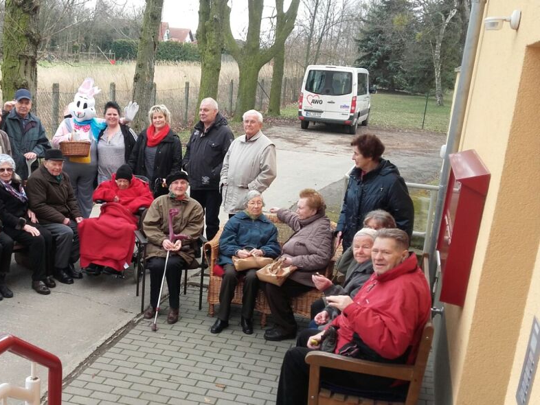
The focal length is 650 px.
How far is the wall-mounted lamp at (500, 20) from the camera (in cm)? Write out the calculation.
Opposite edges: (483, 20), (520, 20)
Actual span ~ 20.8 cm
Span in pixels = 520 - 483 = 37 px
Depth = focal length * actual span / span in pixels = 650 * 20.8 / 37 = 365.4 cm
